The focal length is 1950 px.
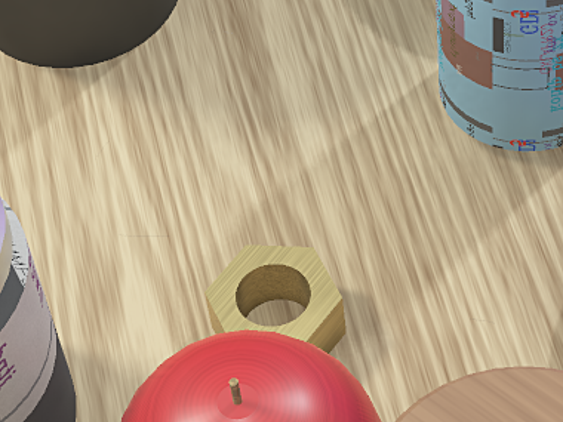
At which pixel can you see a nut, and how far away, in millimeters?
(274, 282), 636 millimeters

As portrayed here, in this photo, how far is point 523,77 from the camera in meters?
0.634

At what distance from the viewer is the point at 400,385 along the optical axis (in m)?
0.620

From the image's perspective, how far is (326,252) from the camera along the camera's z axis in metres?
0.654

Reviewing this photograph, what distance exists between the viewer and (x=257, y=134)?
687mm

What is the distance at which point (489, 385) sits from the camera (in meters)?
0.491

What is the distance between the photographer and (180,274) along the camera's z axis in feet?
2.145
